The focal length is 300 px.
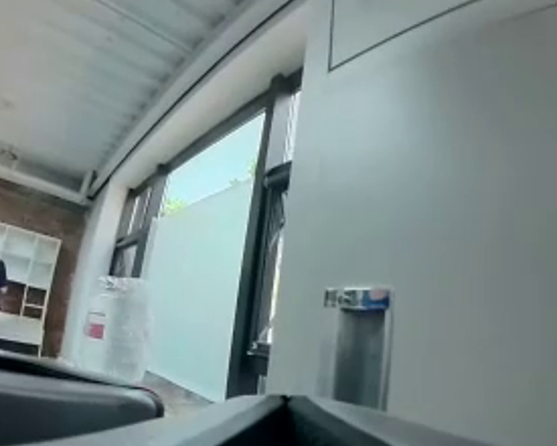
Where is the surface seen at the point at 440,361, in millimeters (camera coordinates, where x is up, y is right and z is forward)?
(-62, 72, 119)

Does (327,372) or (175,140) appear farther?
(175,140)

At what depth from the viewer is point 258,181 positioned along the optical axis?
61.86 inches

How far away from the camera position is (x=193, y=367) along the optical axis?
5.493 ft

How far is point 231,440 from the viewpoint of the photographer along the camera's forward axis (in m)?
0.071

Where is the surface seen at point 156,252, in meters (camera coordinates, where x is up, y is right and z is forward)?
(-0.252, -1.069, 2.589)

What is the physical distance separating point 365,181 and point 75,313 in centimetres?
423.8

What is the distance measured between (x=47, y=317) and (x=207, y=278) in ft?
11.019

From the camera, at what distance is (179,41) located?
1.955 m

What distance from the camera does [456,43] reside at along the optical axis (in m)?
0.160

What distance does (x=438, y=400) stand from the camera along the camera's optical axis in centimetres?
11.3

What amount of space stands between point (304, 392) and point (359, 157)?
5.93 inches

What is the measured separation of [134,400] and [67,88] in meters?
3.199

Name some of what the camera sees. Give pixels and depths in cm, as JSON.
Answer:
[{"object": "tall grey locker door", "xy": [551, 232], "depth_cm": 10.1}, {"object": "recessed handle", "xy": [357, 345], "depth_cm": 15.2}]

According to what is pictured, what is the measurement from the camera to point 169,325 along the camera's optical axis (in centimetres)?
203.3

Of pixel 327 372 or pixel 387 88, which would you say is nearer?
pixel 327 372

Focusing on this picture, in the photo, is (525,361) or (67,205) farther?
(67,205)

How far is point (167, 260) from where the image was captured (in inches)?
93.38
